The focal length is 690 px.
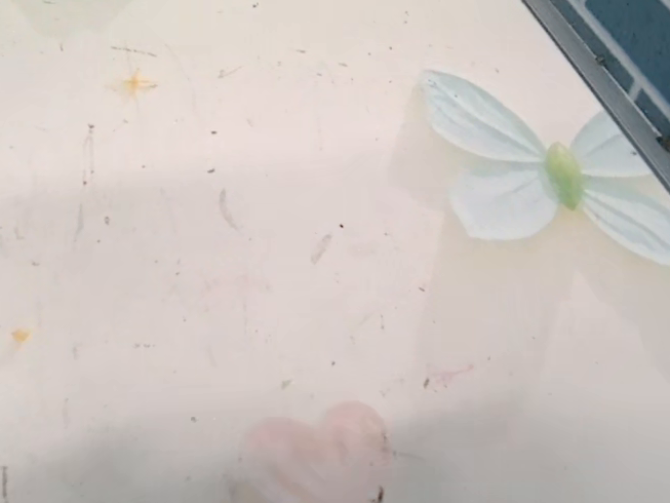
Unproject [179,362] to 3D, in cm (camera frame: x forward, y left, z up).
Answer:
(19.1, 4.2, -2.8)

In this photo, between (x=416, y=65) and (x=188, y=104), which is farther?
(x=416, y=65)

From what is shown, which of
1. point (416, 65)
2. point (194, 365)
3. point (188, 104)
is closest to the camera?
point (194, 365)

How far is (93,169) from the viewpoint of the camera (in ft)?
0.743

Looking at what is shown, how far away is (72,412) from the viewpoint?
7.02 inches

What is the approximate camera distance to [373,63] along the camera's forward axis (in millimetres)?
284

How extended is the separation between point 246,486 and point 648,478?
0.354 feet

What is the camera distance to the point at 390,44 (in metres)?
0.293

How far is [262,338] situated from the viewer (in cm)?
19.9

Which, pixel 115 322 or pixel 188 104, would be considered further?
pixel 188 104

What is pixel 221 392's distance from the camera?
7.39 inches

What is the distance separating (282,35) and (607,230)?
0.146 metres

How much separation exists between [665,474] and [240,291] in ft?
0.416

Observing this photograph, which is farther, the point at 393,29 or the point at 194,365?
the point at 393,29

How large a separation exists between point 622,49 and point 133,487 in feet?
1.103

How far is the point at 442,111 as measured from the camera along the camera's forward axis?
0.273 m

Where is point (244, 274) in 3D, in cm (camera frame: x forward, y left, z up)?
(21.1, 2.7, -0.6)

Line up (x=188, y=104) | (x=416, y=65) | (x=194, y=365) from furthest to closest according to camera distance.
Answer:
(x=416, y=65)
(x=188, y=104)
(x=194, y=365)

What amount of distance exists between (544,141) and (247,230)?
12.5 centimetres

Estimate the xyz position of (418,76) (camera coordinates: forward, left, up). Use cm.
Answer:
(28.4, -3.5, 6.8)

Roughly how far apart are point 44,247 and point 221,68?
0.099 meters

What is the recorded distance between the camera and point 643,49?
36.8 centimetres

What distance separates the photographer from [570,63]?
1.015ft
